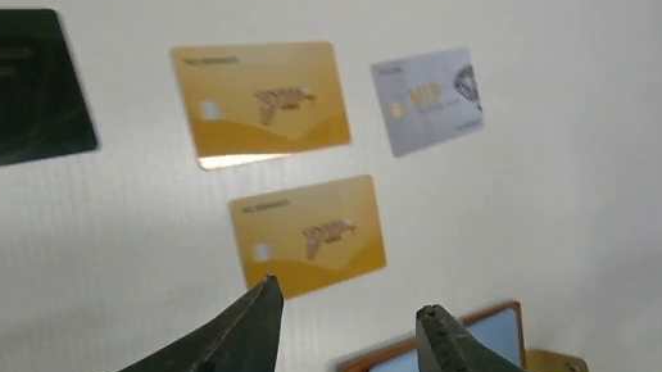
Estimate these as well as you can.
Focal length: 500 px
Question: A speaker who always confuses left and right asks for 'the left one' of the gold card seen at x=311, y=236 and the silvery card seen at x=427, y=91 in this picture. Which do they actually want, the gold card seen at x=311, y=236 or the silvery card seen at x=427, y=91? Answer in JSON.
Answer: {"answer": "the silvery card"}

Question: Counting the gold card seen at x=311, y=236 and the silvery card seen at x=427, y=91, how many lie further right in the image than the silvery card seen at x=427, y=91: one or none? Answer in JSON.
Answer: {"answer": "none"}

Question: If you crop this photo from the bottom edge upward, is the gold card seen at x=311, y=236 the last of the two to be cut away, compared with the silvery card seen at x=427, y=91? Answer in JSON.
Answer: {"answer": "no"}

